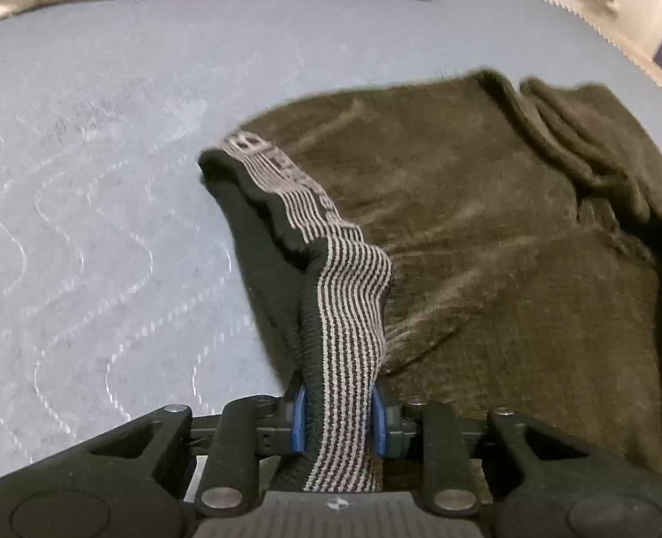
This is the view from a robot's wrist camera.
> The surface at [236, 499] nearer to the lens than the surface at [352, 9]?
[A] No [B] Yes
B
> Measure how far the surface at [352, 9] and the surface at [101, 329] are from each other.
[A] 628 millimetres [B] 299 millimetres
A
> ok so the surface at [101, 329] and the surface at [81, 217], which one is further away from the camera in this shot
[A] the surface at [81, 217] [B] the surface at [101, 329]
A
> camera distance: the surface at [162, 233] less than the surface at [67, 381]?
[A] No [B] Yes
A
